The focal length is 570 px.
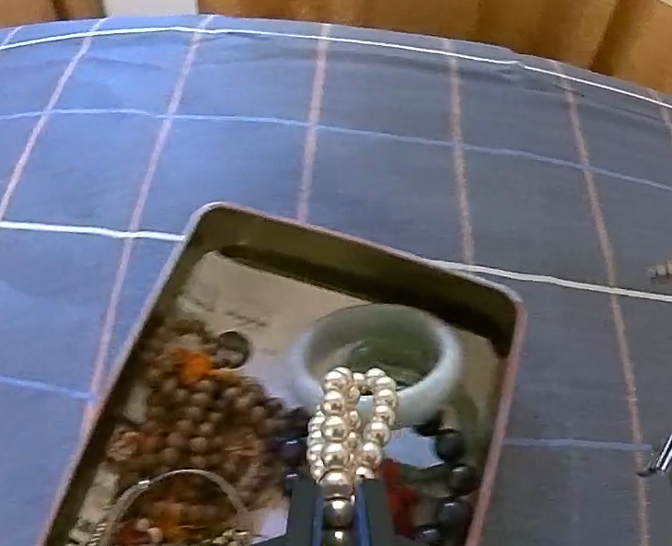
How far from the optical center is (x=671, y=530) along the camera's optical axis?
224mm

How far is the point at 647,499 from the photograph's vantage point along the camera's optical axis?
23.3 cm

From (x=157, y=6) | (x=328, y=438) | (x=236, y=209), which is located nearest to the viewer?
(x=328, y=438)

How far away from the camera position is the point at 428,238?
0.30 meters

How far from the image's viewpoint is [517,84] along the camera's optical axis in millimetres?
376

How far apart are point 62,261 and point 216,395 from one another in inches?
4.97

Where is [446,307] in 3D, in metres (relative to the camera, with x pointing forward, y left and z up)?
(0.260, -0.052, -0.016)

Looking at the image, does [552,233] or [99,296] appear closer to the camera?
[99,296]

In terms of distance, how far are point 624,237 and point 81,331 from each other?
31.4 cm

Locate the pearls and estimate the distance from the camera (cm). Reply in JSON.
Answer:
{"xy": [351, 425], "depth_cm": 12.3}

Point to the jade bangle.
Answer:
[378,352]

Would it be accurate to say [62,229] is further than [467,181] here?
No

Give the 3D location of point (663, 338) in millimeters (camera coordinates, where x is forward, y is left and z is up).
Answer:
(283, -187, -32)

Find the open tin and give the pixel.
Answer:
(498, 379)

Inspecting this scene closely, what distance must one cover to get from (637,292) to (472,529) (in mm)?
190

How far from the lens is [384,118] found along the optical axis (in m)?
0.35

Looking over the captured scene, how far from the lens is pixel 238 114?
1.128ft

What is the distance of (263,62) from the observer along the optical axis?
370 millimetres

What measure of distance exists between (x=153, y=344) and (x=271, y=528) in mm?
93

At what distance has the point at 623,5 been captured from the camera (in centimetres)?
66.3
